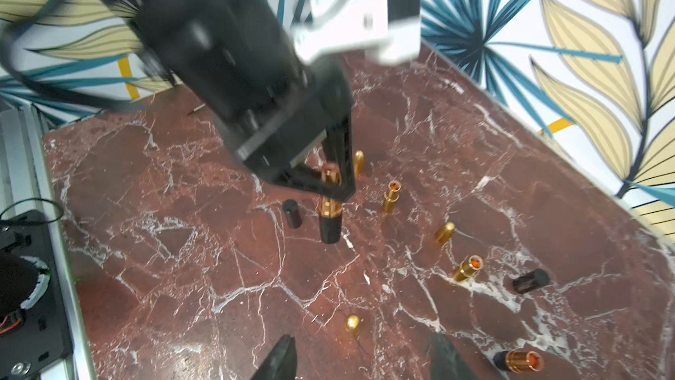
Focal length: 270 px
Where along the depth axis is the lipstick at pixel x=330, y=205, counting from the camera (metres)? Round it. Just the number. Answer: 0.22
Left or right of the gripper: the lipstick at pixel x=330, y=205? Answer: left
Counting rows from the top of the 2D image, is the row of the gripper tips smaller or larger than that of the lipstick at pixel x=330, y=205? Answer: larger
